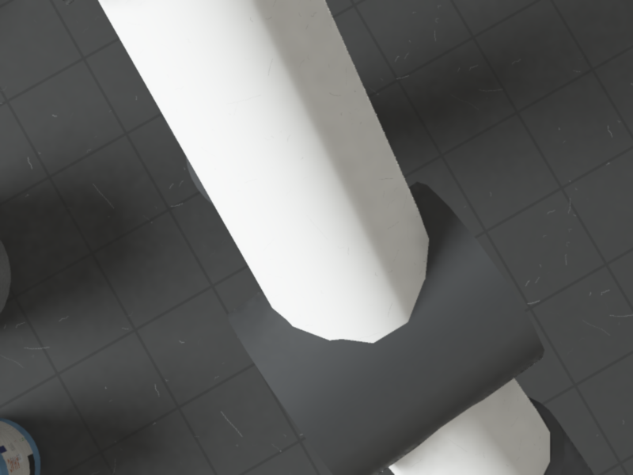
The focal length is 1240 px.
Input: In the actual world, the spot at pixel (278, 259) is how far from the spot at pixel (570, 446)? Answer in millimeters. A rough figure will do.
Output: Around 140 mm.
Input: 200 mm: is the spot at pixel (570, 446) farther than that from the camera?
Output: yep
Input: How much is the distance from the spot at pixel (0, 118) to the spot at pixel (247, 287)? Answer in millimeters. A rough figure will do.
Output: I'd say 188 mm.
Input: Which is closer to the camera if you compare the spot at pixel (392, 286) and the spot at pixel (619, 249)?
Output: The spot at pixel (392, 286) is nearer.
